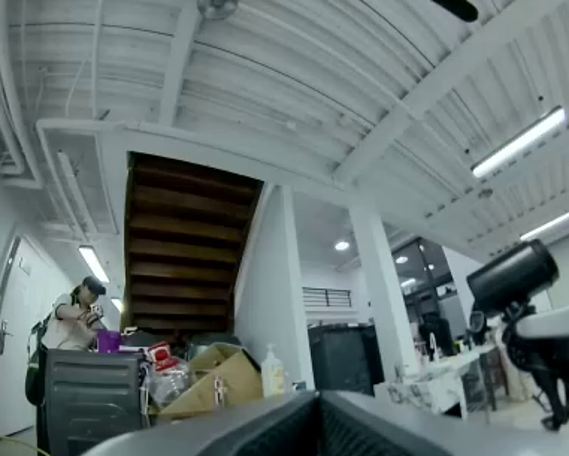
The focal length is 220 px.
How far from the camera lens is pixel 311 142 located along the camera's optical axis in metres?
2.192

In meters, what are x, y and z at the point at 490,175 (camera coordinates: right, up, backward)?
(2.821, 0.899, -2.472)

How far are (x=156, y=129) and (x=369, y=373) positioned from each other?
8.683 ft

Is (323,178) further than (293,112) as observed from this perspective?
Yes

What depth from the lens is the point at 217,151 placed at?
187.5 cm

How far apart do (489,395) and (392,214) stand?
252.7 centimetres

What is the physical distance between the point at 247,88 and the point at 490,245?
19.925 feet

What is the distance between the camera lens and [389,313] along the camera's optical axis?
1755mm

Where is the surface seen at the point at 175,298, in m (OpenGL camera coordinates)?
(-1.358, -0.809, -2.571)

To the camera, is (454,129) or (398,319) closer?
(398,319)

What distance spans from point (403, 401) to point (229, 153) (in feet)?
7.343

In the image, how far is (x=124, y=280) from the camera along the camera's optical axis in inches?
87.18

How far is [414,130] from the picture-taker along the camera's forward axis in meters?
2.053

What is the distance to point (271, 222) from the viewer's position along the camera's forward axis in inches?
92.24

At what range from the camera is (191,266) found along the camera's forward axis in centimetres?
256.3

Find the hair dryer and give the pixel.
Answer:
(510,280)

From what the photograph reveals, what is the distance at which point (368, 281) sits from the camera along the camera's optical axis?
2.079 m

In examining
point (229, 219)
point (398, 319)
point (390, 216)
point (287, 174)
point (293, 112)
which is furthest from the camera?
point (390, 216)
